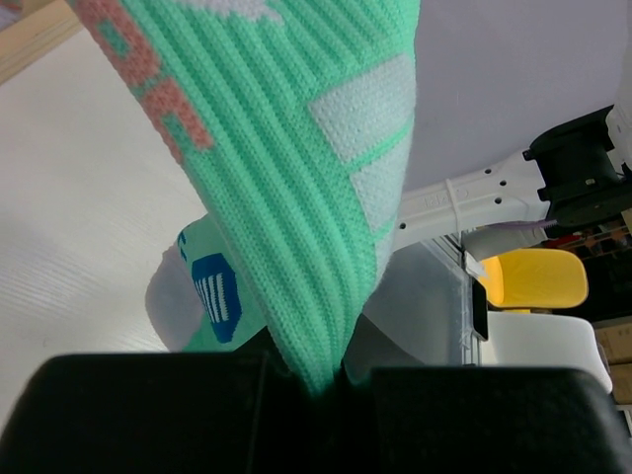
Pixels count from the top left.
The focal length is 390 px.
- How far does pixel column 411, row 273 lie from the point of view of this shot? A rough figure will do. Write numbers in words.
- Seventy-nine centimetres
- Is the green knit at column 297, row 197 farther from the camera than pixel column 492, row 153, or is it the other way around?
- Pixel column 492, row 153
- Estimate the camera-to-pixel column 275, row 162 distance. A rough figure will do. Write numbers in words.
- Seven centimetres
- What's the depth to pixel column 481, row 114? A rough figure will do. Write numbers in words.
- Sixty-five centimetres
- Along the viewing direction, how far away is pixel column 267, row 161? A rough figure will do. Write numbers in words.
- Seven centimetres
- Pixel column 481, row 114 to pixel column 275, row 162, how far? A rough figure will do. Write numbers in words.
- Sixty-eight centimetres
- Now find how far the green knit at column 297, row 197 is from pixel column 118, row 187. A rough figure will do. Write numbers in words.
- Forty-one centimetres
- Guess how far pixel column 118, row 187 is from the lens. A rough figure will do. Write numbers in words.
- Forty-two centimetres
